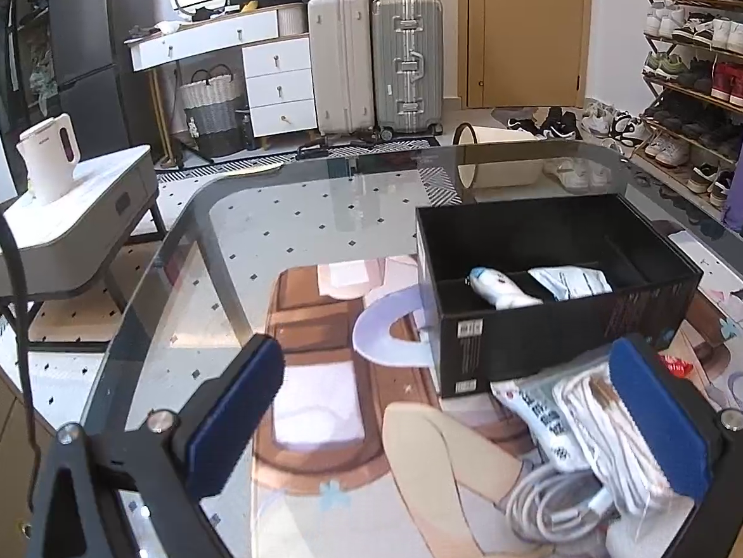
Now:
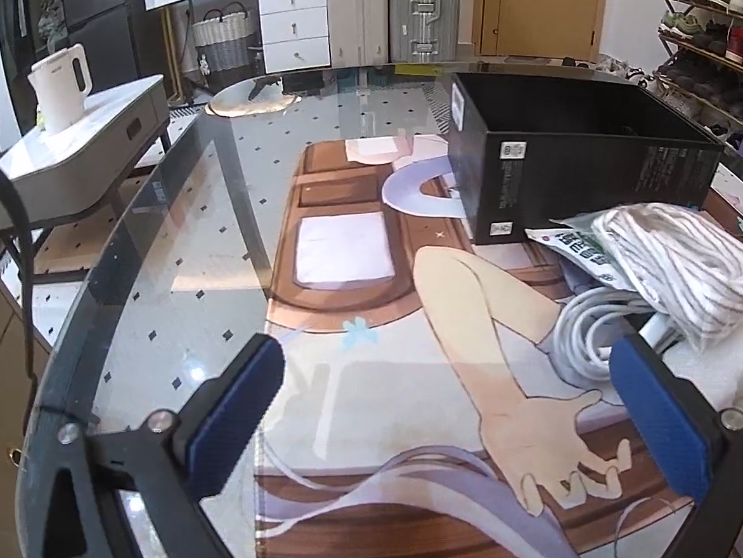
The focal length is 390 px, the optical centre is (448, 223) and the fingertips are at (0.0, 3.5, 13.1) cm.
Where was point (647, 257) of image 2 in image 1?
[599, 435]
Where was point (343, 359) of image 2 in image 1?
[320, 522]
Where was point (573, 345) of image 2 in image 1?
[525, 515]
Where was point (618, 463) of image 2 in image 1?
out of view
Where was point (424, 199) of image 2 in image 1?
[393, 344]
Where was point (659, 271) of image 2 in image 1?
[609, 451]
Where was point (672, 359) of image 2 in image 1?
[614, 531]
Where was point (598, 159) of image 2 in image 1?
[561, 318]
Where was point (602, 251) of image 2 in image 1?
[561, 418]
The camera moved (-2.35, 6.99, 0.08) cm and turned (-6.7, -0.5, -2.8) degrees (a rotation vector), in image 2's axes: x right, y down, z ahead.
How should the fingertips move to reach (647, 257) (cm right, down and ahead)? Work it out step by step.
In image 1: (599, 435)
Lens distortion: too large to triangulate
Depth ~ 16.1 cm
Right of the camera ~ 9.1 cm
Down from the camera ~ 1.5 cm
Offset = (right, down, depth) - fingertips = (9.1, 1.5, 16.1) - (0.0, 3.5, 13.1) = (9.1, -2.0, 3.0) cm
Would the fingertips close on that exact spot? no
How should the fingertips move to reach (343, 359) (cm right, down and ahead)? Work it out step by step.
In image 1: (320, 522)
Lens distortion: too large to triangulate
Depth ~ 16.9 cm
Right of the camera ~ -4.9 cm
Down from the camera ~ 6.3 cm
Offset = (right, down, depth) - fingertips = (-4.9, 6.3, 16.9) - (0.0, 3.5, 13.1) = (-4.9, 2.8, 3.8) cm
Would the fingertips close on that exact spot? no
